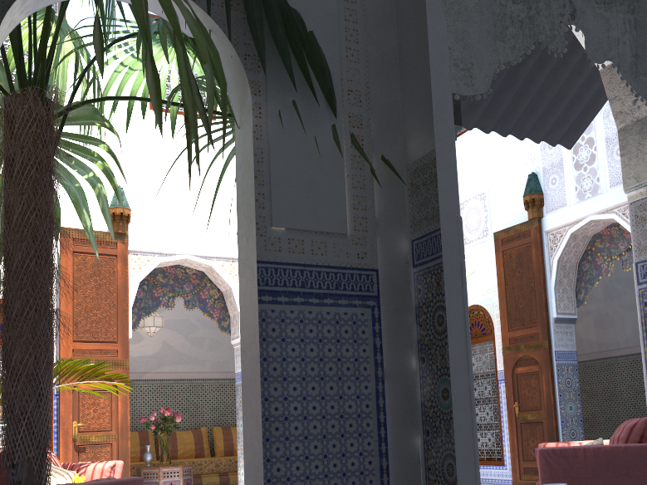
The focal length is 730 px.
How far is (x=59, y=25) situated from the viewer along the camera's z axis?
2.59 meters

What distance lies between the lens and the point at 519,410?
6553mm

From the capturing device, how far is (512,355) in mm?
6696

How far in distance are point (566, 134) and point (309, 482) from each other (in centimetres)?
258

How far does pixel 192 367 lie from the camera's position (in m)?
9.03

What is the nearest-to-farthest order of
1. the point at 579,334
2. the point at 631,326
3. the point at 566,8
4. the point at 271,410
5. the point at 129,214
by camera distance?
the point at 271,410
the point at 566,8
the point at 129,214
the point at 631,326
the point at 579,334

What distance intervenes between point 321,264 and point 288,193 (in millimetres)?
239

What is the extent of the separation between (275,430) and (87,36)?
195cm

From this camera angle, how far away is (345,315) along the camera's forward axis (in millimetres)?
2254

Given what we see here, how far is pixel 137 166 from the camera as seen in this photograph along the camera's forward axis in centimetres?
696

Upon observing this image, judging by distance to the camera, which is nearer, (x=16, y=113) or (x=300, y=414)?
(x=300, y=414)

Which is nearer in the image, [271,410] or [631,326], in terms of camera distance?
[271,410]

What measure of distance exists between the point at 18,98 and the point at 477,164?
5888 millimetres

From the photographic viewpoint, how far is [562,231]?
21.2 ft

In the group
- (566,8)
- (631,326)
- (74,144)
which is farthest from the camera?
(631,326)

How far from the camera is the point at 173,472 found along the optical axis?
23.3 feet

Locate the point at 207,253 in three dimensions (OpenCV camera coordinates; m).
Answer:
(-1.10, 0.11, 7.02)

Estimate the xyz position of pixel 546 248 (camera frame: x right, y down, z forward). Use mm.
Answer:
(2031, 55, 6589)

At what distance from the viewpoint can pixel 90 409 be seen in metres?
6.14

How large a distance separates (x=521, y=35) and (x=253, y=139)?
97 cm

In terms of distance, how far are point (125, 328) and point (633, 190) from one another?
15.5 feet

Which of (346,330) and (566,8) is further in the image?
(566,8)

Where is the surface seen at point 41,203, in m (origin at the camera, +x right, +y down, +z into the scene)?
(-0.86, -0.11, 2.31)
